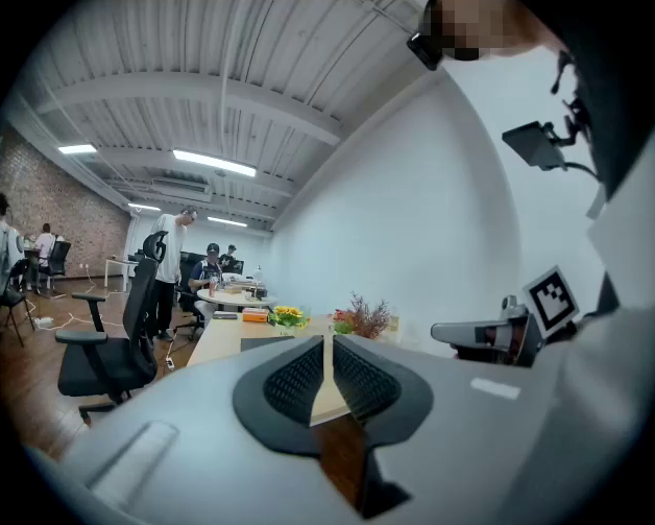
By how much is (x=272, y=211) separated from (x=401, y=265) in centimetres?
461.3

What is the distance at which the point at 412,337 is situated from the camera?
2.582 ft

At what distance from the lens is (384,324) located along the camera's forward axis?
67.5 cm

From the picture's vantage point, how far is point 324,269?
5.863 feet

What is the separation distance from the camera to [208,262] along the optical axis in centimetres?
195.9

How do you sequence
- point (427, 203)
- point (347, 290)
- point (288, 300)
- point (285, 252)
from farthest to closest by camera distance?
point (285, 252), point (288, 300), point (347, 290), point (427, 203)

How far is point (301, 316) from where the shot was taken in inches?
31.02

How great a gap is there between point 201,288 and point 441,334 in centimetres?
251.7

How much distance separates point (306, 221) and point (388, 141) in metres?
1.716

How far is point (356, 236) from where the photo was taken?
1.390 metres

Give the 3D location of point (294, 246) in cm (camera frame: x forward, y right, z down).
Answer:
(285.8, -60.8, -29.0)

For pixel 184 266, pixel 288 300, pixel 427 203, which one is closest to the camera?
pixel 427 203

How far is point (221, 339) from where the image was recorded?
2.030 ft

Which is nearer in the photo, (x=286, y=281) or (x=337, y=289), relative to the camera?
(x=337, y=289)

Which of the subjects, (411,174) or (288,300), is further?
(288,300)

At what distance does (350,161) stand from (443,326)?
1928 mm

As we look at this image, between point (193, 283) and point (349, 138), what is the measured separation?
2.730 meters

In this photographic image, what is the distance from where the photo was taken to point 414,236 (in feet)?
2.908

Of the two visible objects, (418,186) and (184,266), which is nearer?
(418,186)

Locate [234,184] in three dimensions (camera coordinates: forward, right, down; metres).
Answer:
(3.253, -2.265, -1.901)

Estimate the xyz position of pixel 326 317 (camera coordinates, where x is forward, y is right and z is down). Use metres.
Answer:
(1.291, -0.005, 0.470)

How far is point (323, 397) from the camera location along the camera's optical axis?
362mm

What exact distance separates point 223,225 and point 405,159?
5.154m
